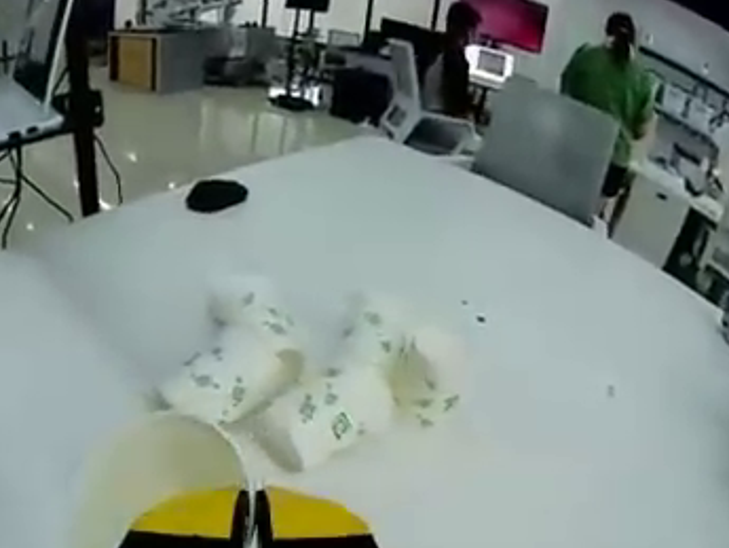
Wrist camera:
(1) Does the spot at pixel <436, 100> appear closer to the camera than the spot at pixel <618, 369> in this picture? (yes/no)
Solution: no
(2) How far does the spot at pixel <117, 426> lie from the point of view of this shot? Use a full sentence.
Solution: In camera coordinates, the spot at pixel <117, 426> has a depth of 1.0 ft.
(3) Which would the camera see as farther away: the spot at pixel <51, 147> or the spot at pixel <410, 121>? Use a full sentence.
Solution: Between the spot at pixel <51, 147> and the spot at pixel <410, 121>, the more distant from the lens is the spot at pixel <51, 147>.
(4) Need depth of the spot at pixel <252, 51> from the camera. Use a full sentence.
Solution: The spot at pixel <252, 51> sits 15.5 ft from the camera.
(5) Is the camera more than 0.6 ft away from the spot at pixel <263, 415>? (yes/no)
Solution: yes
